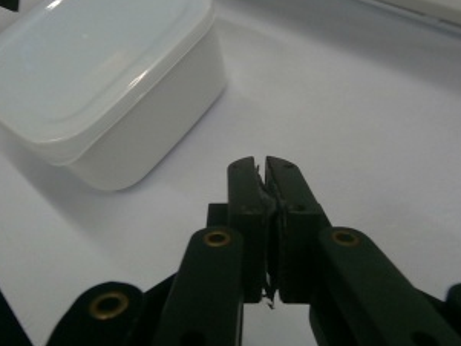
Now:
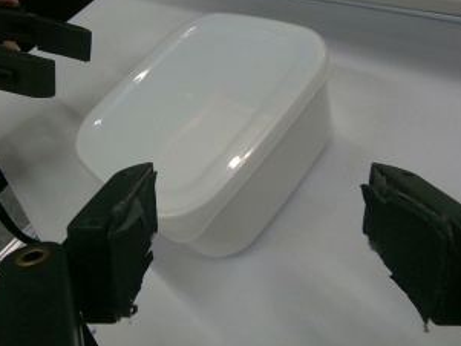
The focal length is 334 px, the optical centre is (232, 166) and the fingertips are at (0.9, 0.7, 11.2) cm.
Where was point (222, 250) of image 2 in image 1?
[111, 184]
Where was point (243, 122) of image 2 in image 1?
[128, 62]
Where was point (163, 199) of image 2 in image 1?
[45, 127]
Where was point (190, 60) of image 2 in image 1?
[89, 3]
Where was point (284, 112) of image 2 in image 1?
[164, 54]
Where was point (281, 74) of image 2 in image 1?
[168, 20]
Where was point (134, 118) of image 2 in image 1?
[29, 54]
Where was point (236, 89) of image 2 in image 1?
[127, 32]
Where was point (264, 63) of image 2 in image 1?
[155, 9]
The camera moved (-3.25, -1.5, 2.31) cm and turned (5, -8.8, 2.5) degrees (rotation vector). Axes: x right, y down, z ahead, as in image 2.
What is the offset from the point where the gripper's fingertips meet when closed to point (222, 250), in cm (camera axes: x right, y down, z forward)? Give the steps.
In image 1: (111, 184)
Lens distortion: small
Corrected for the turn = (111, 184) rotated by (-5, 8.8, -2.5) degrees = (167, 216)
Disparity in x = 167 - 222 = -55 px
Pixels from centre = 167 - 232 = -65 px
Depth = (focal length · move right - pixels from centre · move ahead) / disparity = (334 · (-3.25) - (-65) · 2.31) / (-55) = (-1085.5 - (-150.15)) / (-55) = -935.35 / (-55) = 17.0 cm
Right of the camera = (x - centre x) · depth / focal length = (222 - 232) · 17.0 / 334 = -0.5 cm
Down from the camera = (y - centre y) · depth / focal length = (250 - 166) · 17.0 / 334 = 4.3 cm
From the fingertips = (right, down, depth) - fingertips = (-0.5, 4.3, 17.0) - (0.9, 0.7, 11.2) = (-1.4, 3.6, 5.8) cm
Between the fingers? no
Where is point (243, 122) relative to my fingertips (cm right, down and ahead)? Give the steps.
In image 1: (128, 62)
Lens distortion: small
Corrected for the turn = (128, 62) rotated by (-5, 8.8, -2.5) degrees = (180, 100)
Disparity in x = 180 - 243 = -63 px
Pixels from centre = 180 - 232 = -52 px
Depth = (focal length · move right - pixels from centre · move ahead) / disparity = (334 · (-3.25) - (-52) · 2.31) / (-63) = (-1085.5 - (-120.12)) / (-63) = -965.38 / (-63) = 15.3 cm
Right of the camera = (x - centre x) · depth / focal length = (243 - 232) · 15.3 / 334 = 0.5 cm
Down from the camera = (y - centre y) · depth / focal length = (122 - 166) · 15.3 / 334 = -2.0 cm
From the fingertips = (right, down, depth) - fingertips = (0.5, -2.0, 15.3) - (0.9, 0.7, 11.2) = (-0.4, -2.7, 4.1) cm
Between the fingers? no
